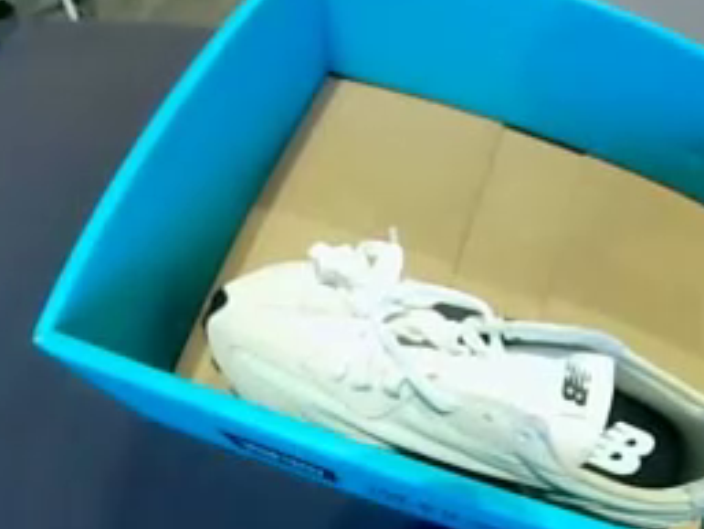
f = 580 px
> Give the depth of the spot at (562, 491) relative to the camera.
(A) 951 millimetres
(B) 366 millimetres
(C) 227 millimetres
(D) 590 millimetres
(C) 227 millimetres
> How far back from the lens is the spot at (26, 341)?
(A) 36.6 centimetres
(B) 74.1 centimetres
(A) 36.6 centimetres
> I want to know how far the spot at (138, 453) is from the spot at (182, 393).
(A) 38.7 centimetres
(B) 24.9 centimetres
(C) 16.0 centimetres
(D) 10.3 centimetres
(C) 16.0 centimetres
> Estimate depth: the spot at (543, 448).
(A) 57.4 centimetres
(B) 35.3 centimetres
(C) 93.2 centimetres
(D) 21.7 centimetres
(D) 21.7 centimetres
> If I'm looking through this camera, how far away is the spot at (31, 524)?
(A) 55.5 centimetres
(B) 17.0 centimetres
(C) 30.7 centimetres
(C) 30.7 centimetres
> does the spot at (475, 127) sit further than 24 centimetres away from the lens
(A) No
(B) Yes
(B) Yes
